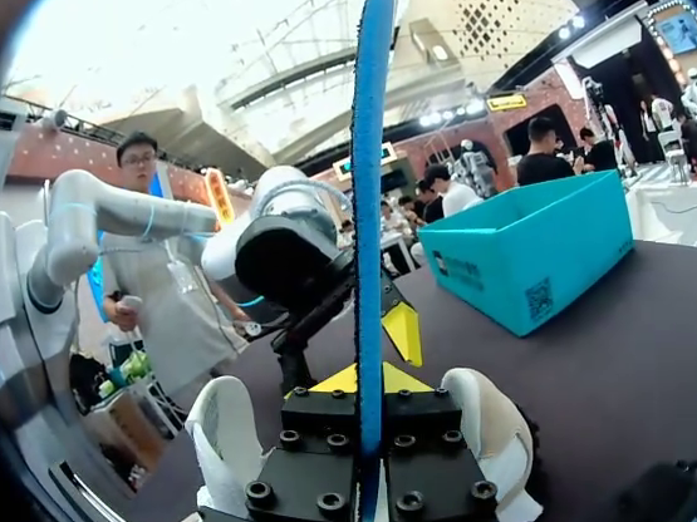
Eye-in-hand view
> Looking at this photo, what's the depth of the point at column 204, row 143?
Approximately 498.7 centimeters.
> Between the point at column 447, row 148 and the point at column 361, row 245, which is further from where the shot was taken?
The point at column 447, row 148.
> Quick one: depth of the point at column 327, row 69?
Approximately 540.1 centimeters.
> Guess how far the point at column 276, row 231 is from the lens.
Approximately 19.9 centimeters.
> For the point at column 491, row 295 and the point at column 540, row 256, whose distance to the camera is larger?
The point at column 491, row 295.
